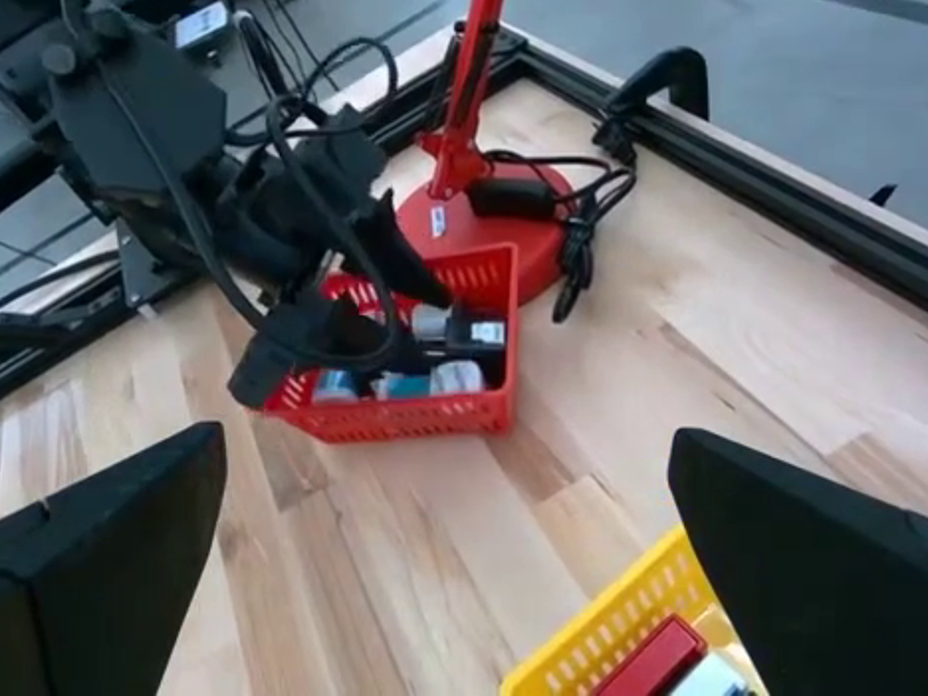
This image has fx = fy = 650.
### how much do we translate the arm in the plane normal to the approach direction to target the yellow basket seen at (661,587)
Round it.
Jog 4 inches right and 5 inches down.

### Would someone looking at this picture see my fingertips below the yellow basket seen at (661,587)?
No.

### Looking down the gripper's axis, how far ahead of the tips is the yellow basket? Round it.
4 inches ahead.

